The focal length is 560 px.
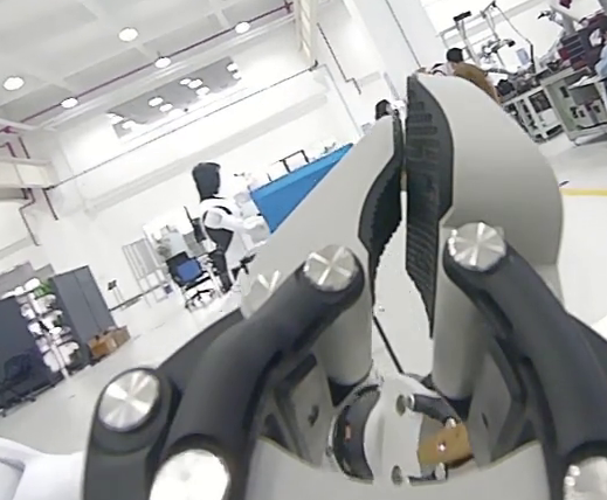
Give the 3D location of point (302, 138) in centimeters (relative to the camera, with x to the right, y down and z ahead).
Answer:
(-3.1, -130.3, 644.8)

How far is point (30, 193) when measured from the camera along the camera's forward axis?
6.523 meters

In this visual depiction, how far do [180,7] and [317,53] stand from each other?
1.600m

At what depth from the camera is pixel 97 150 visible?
21.376ft

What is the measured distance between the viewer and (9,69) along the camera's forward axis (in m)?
5.559

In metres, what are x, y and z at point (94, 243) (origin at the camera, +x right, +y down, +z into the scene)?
(-2.292, -0.100, 6.448)

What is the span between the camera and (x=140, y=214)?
6.439 m

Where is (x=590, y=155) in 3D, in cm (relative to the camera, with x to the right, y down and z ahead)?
(277.2, -87.1, 508.5)

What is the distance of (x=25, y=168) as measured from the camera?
6684 millimetres

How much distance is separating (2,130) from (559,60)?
20.506 ft

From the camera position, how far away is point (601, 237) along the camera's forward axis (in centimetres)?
312.7

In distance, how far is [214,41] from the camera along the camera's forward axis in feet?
20.830

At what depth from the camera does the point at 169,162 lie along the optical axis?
252.25 inches

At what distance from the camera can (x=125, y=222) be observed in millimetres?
6440
